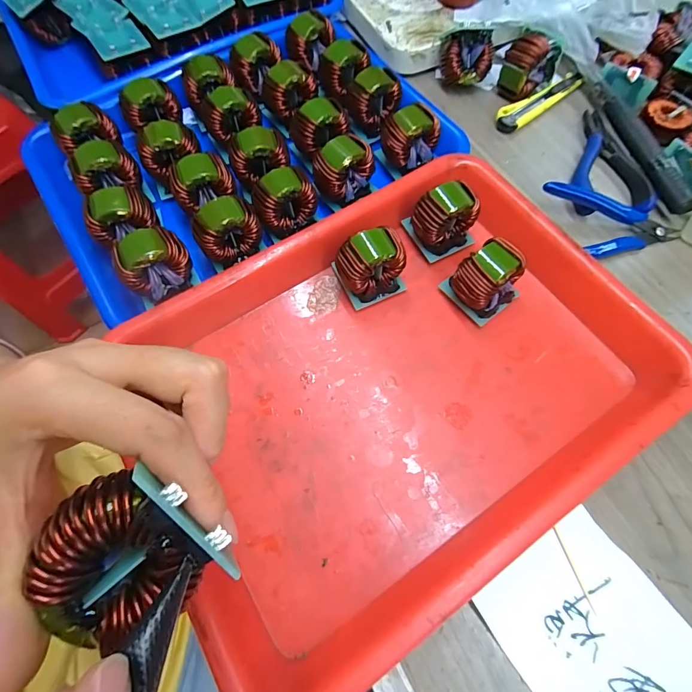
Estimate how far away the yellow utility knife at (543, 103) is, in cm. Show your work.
Edge pixels: (495, 125), (583, 80)
Physical size across the view ≈ 9.8 cm
Size in the image = √((583 - 495)² + (125 - 80)²) = 99 px
Focal length ≈ 380 px
Distance from the camera = focal length · physical size / size in the image = 380 · 9.8 / 99 = 37.6 cm
